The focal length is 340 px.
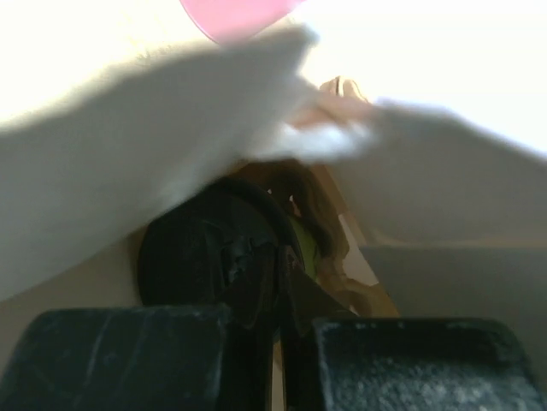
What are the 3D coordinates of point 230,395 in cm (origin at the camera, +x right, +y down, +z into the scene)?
(-0.6, 2.2, 4.0)

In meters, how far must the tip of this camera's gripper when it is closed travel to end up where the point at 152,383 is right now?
0.120

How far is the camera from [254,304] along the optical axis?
80 millimetres

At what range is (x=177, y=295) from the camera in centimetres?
15.7

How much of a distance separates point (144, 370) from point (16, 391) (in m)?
0.011

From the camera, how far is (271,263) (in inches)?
4.61

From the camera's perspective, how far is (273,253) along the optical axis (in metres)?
0.128

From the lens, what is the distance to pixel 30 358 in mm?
31

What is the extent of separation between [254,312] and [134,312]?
0.143ft

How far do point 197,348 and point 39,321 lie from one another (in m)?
0.016

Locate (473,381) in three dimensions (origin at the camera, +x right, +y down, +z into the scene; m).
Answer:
(0.017, 0.015, 0.029)

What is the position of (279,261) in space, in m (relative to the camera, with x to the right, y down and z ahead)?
(0.000, 0.018, 0.119)

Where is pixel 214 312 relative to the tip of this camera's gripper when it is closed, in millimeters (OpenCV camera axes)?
(-5, -8, -115)

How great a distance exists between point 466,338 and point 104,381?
3.4cm

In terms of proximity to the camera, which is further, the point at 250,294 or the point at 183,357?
the point at 250,294

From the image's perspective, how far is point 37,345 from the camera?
0.104 feet

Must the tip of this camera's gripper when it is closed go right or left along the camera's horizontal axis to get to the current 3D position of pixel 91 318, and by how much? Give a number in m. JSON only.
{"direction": "left", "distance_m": 0.018}

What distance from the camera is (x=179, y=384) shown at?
29 millimetres

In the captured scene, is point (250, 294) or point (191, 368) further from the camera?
point (250, 294)

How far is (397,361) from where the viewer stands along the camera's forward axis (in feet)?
0.100

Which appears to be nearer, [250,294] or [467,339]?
[467,339]

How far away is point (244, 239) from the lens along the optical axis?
0.147 m
